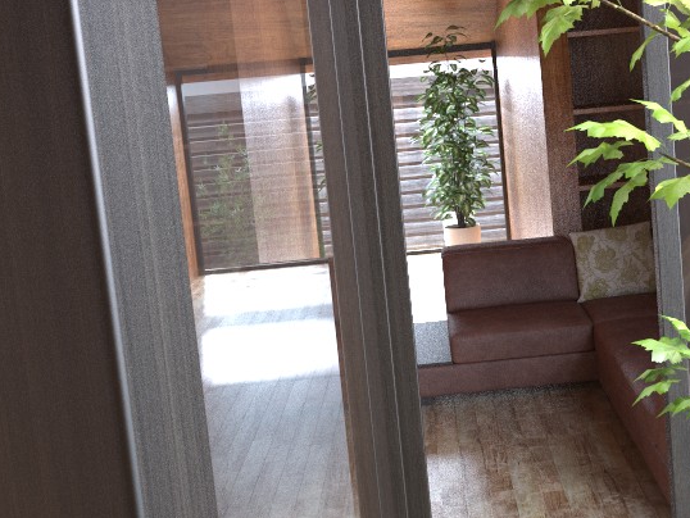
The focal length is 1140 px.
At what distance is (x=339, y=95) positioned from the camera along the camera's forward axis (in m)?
1.79

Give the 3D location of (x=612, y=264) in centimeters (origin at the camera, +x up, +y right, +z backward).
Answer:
(-3, 123, -516)

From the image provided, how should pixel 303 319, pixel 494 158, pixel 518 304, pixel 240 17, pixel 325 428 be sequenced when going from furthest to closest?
pixel 494 158 → pixel 518 304 → pixel 325 428 → pixel 303 319 → pixel 240 17

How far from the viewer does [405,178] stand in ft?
28.2

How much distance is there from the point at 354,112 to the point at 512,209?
615cm

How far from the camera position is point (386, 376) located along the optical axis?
2.24m

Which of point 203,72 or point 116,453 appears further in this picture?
point 203,72

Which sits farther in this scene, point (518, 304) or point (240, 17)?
point (518, 304)

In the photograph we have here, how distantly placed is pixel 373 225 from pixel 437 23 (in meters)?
6.16

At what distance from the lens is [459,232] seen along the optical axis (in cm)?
805

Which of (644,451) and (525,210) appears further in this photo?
(525,210)

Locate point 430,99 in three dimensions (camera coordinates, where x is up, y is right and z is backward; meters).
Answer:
(1.10, 0.58, -7.78)

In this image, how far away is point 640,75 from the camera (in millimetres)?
5818

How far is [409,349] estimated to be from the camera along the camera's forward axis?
228 cm

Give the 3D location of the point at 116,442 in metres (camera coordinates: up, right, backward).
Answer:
(-0.03, -0.04, -0.20)

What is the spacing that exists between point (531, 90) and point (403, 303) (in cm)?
394

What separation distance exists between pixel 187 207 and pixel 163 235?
0.38 m

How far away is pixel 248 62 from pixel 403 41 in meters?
7.61

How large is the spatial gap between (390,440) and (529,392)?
2742 millimetres

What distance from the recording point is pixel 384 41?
217cm

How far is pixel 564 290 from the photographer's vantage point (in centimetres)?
519

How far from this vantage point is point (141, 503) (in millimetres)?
198

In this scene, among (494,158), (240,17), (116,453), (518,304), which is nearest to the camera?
(116,453)
